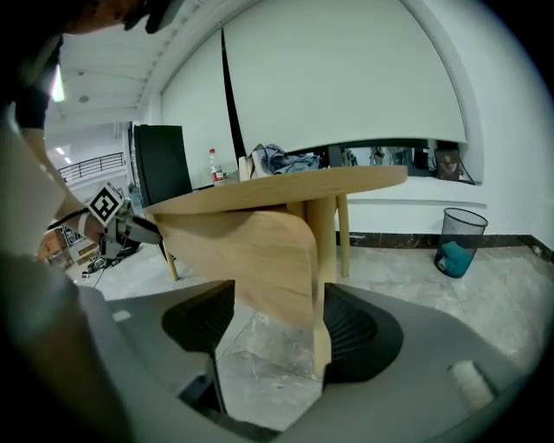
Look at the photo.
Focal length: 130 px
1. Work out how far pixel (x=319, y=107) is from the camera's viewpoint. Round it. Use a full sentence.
From the lens, pixel (x=319, y=107) is about 69 centimeters away.
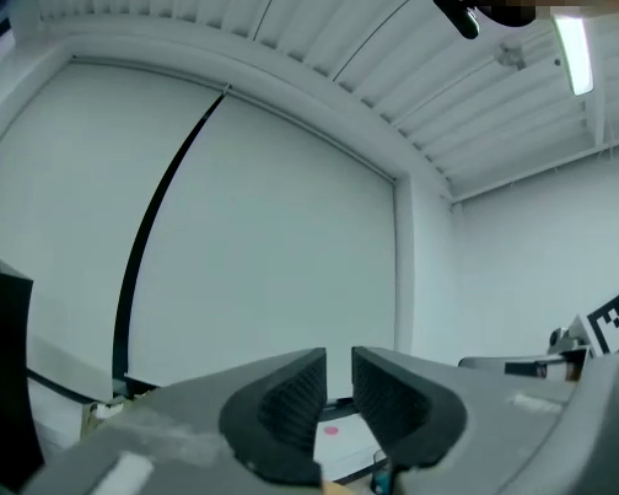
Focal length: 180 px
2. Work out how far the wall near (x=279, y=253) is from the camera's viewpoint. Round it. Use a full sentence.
From the lens, the wall near (x=279, y=253) is about 110 centimeters away.
